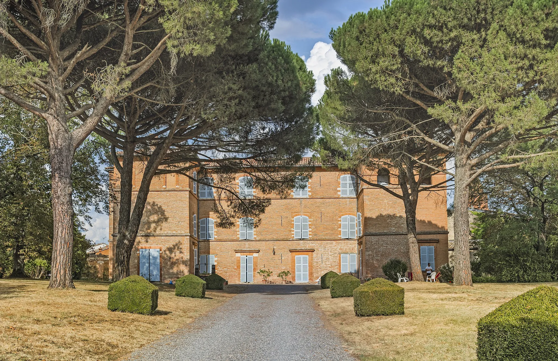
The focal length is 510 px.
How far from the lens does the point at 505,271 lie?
2320cm

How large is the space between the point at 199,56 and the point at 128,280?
6951mm

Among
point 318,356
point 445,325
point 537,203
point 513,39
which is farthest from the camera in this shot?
point 537,203

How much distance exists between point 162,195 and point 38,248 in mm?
9612

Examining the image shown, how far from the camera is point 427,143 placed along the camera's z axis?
2016cm

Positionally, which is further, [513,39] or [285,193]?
[285,193]

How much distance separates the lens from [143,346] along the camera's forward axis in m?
8.38

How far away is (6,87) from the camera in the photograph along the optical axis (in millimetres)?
13938

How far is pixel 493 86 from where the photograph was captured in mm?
14500

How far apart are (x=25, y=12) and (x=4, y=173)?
878 centimetres

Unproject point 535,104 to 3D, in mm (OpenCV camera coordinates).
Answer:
(7018, -2090, 13852)

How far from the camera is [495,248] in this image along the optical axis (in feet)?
79.7

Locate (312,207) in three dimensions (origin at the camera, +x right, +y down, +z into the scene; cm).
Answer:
(219, 179, 3353)

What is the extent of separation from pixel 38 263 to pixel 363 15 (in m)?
19.7

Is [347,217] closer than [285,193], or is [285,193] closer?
[285,193]

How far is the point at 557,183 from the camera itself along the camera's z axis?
21406 millimetres

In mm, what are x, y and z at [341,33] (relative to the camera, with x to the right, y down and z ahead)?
(2256, -5290, 18250)

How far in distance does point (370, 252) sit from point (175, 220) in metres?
11.6

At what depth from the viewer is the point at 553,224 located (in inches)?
950

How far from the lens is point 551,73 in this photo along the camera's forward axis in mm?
14125

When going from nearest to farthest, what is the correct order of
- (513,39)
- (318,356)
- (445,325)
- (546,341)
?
(546,341), (318,356), (445,325), (513,39)

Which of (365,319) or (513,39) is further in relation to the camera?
(513,39)

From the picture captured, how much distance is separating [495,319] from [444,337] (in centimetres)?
311
